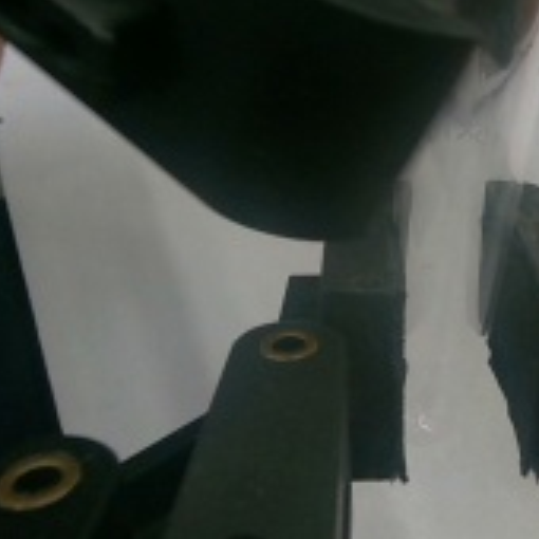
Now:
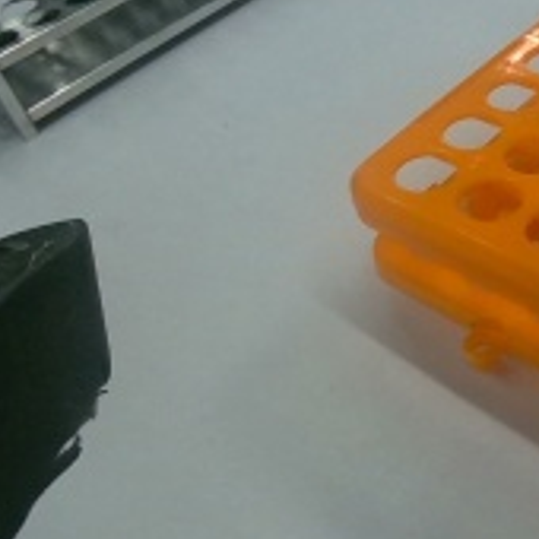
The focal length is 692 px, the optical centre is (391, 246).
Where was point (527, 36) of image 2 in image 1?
out of view
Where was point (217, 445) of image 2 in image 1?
out of view
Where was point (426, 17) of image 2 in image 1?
out of view
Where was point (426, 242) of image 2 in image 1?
out of view
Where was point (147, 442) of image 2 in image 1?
out of view
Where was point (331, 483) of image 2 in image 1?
out of view
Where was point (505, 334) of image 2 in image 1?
out of view
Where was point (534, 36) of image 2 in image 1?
out of view
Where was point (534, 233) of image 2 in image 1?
out of view
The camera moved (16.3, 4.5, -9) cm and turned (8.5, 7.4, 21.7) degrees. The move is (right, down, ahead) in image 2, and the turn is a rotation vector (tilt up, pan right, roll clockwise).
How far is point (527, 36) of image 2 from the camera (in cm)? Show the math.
In image 1: out of view, so can't triangulate
Depth by eye ≈ 24.2 cm
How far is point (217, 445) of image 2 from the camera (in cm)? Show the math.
In image 1: out of view, so can't triangulate
Depth by eye ≈ 20.2 cm
